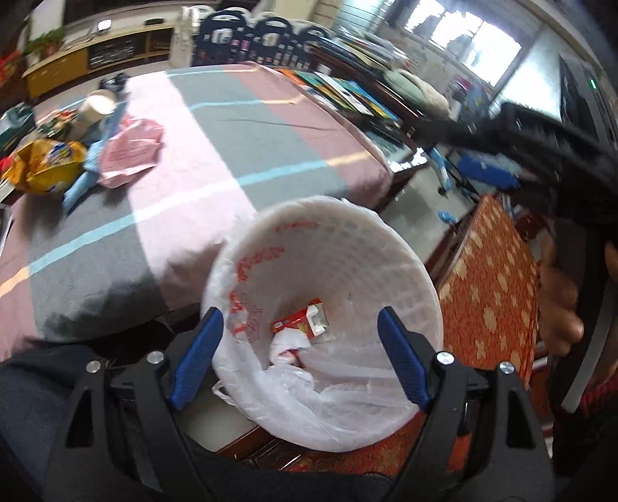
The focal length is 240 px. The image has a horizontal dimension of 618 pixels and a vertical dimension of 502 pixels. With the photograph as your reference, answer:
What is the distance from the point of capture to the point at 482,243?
0.62 meters

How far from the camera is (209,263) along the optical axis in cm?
22.8

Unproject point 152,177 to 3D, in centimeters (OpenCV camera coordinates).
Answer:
(-17.7, -8.6, 23.8)

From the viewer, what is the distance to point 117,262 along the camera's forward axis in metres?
0.18

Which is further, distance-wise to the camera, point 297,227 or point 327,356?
point 327,356

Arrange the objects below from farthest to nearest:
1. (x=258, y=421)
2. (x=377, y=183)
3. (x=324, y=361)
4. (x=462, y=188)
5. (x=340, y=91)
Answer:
1. (x=462, y=188)
2. (x=340, y=91)
3. (x=377, y=183)
4. (x=324, y=361)
5. (x=258, y=421)

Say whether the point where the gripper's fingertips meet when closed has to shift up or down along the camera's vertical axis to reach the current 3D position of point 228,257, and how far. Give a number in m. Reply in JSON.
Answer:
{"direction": "up", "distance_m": 0.027}

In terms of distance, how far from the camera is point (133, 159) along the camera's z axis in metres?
0.21

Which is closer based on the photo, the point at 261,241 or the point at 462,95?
the point at 261,241

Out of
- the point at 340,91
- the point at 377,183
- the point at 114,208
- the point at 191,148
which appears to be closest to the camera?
the point at 114,208

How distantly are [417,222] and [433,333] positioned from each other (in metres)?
1.08

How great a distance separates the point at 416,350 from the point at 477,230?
813 millimetres

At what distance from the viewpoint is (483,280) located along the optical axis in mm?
519

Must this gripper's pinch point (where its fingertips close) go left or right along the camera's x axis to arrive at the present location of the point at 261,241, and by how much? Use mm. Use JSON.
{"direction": "left", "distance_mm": 41}

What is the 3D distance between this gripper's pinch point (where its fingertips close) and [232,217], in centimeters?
15.2

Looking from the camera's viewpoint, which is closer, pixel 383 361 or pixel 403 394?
pixel 403 394

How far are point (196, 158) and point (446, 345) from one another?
0.53 meters

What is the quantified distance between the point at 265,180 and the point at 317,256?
0.444 feet

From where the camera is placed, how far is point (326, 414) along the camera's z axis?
232 millimetres

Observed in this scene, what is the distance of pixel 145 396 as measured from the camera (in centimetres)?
5.2

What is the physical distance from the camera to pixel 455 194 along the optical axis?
1.65 m

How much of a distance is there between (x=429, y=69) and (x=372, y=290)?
3.67 metres

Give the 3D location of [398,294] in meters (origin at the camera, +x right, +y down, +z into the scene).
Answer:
(0.144, 0.067, 0.322)

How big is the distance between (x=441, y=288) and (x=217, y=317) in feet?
1.62

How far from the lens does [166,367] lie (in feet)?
0.23

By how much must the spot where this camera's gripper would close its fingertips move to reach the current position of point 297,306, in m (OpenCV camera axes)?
(-0.004, 0.070, 0.291)

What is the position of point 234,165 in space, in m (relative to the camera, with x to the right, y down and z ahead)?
(-0.084, -0.107, 0.289)
